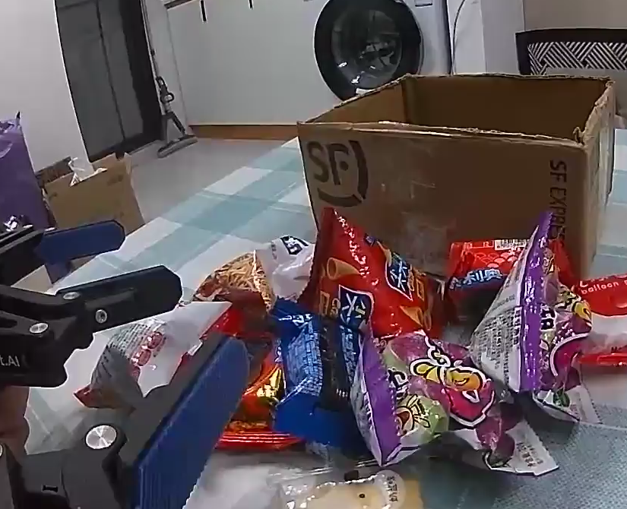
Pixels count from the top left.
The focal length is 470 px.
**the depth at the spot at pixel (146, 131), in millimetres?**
Approx. 2904 mm.

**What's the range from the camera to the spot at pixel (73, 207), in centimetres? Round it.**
Approx. 150 cm.

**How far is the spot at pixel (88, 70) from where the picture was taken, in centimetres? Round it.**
Approx. 246 cm.

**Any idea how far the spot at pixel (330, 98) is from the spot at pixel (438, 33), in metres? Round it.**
Approx. 0.72 m.

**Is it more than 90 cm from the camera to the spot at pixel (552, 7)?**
Yes.

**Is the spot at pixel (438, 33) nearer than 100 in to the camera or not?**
Yes.

